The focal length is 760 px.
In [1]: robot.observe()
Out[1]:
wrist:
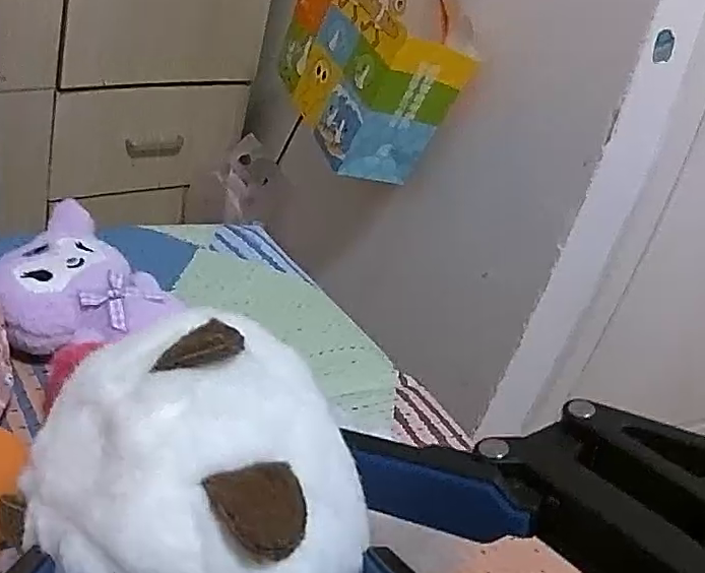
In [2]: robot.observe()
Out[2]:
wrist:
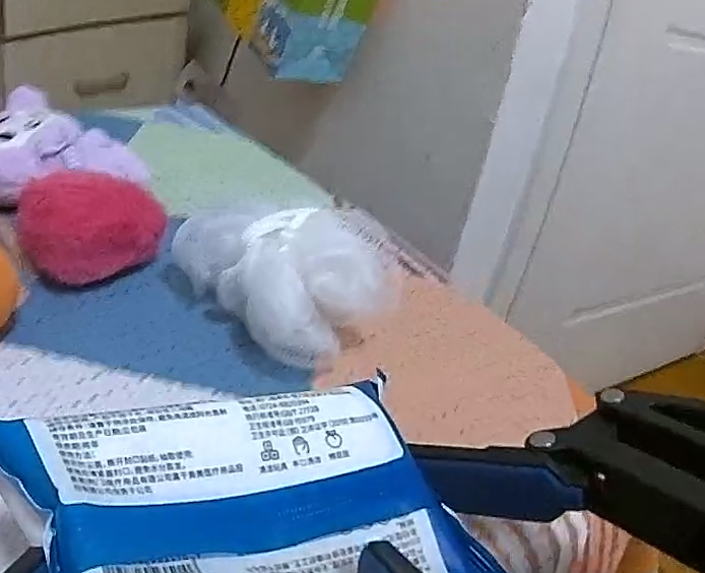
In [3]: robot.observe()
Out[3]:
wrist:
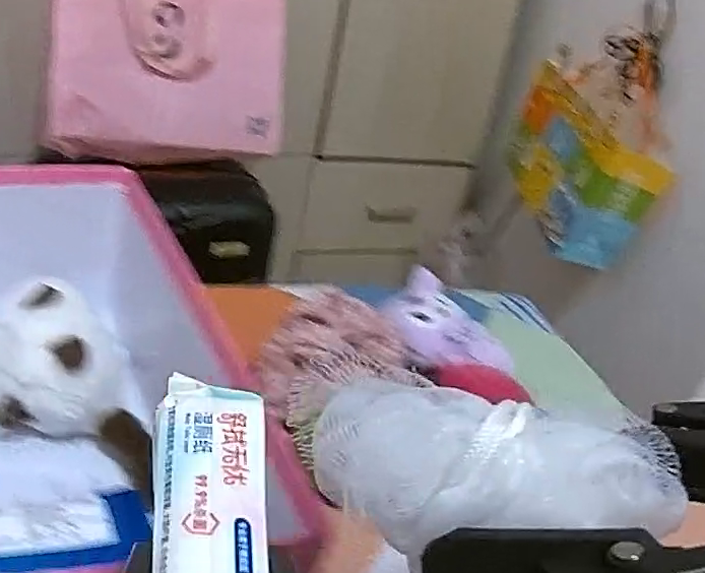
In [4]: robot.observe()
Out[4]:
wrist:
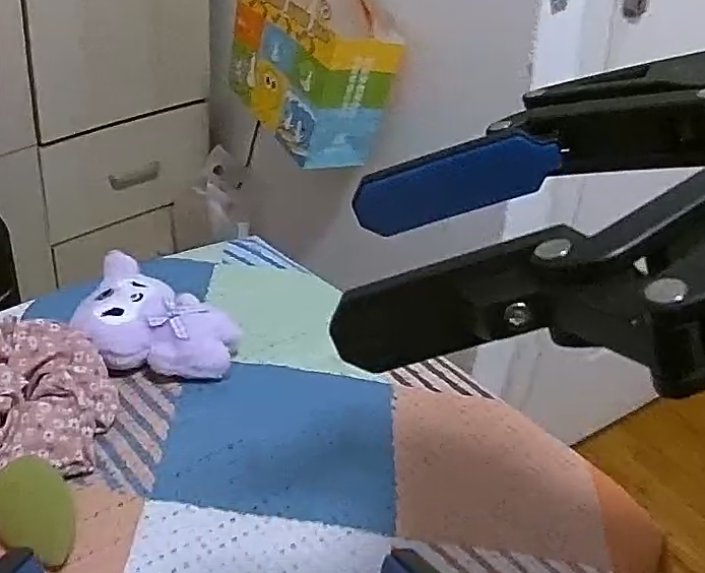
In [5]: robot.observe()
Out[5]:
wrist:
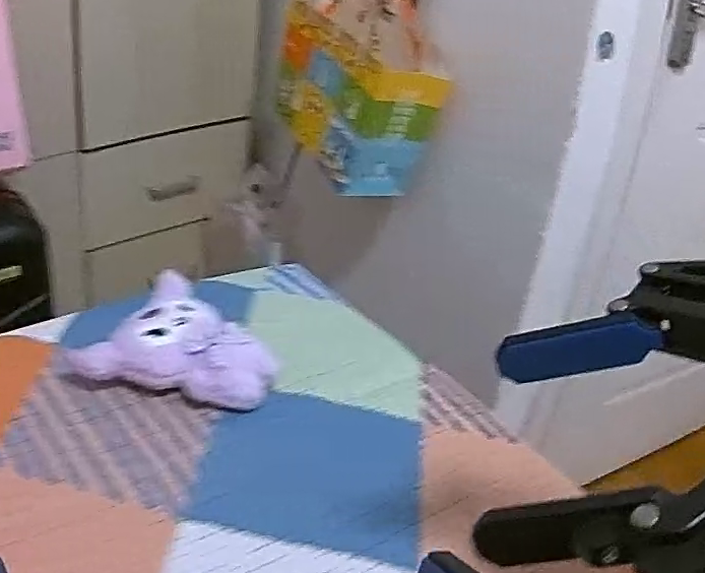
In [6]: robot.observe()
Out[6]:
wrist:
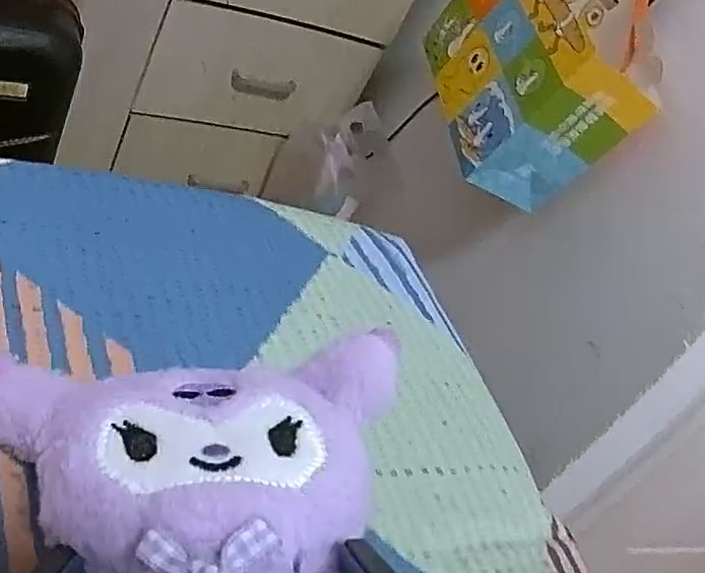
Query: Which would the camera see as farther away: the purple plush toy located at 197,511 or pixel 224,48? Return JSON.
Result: {"result": "pixel 224,48"}
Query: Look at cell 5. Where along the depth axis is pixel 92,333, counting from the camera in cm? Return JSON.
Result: {"result_cm": 49.7}
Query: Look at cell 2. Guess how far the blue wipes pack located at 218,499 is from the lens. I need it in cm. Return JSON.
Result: {"result_cm": 15.2}
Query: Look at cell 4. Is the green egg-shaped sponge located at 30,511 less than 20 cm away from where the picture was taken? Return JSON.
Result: {"result": false}
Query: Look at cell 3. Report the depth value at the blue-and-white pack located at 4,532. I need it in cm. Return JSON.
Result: {"result_cm": 29.0}
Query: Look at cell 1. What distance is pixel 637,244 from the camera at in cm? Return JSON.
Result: {"result_cm": 86.2}
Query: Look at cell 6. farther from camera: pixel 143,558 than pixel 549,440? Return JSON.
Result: {"result": false}
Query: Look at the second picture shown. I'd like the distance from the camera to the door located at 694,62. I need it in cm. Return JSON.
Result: {"result_cm": 101.0}
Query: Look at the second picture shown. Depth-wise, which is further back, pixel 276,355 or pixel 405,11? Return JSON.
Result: {"result": "pixel 405,11"}
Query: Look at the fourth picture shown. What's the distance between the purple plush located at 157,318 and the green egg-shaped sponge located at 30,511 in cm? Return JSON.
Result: {"result_cm": 15.6}
